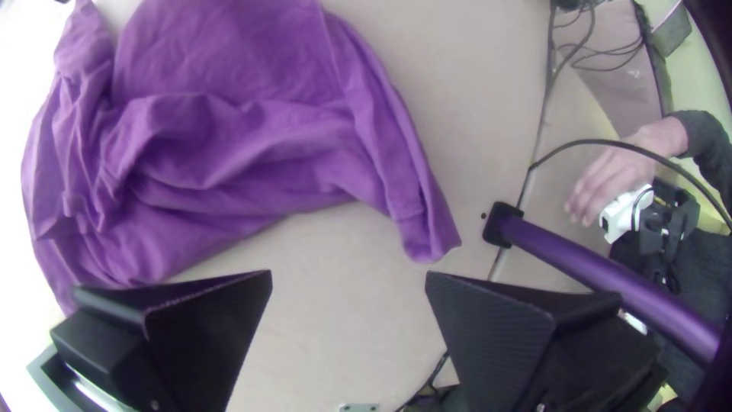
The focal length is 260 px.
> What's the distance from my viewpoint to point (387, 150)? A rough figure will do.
17 cm
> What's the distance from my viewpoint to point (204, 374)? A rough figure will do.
6 cm
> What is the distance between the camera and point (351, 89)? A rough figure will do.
17 cm
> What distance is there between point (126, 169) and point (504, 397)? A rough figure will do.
24 cm
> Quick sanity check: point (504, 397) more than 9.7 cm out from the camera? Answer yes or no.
no
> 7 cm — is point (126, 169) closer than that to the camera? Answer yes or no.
no
